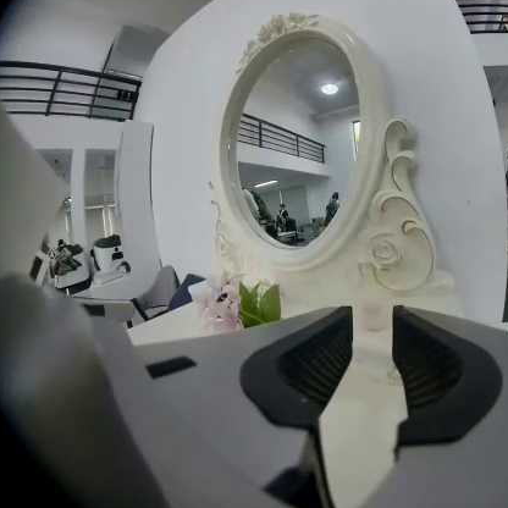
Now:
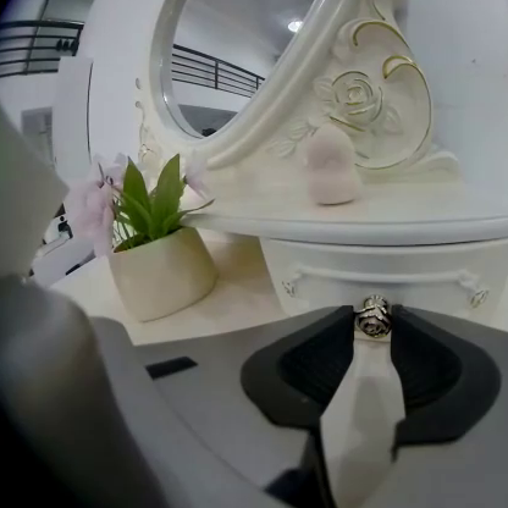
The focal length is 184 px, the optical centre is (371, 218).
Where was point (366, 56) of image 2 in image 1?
[391, 216]
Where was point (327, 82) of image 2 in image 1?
[367, 236]
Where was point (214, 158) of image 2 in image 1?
[288, 268]
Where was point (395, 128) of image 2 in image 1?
[411, 266]
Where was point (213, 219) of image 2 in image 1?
hidden
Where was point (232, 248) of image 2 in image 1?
hidden
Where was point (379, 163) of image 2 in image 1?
[401, 286]
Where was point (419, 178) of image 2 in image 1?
[427, 295]
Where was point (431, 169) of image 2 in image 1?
[435, 289]
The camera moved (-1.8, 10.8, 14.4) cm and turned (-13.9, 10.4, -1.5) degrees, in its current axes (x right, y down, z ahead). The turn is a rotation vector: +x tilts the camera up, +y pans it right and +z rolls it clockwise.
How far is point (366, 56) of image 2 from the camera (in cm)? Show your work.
Same point in image 1: (391, 216)
Lens distortion: too large to triangulate
Estimated depth ~ 17.2 cm
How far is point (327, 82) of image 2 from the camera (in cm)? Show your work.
Same point in image 1: (367, 236)
Lens distortion: too large to triangulate
Estimated depth ~ 18.6 cm
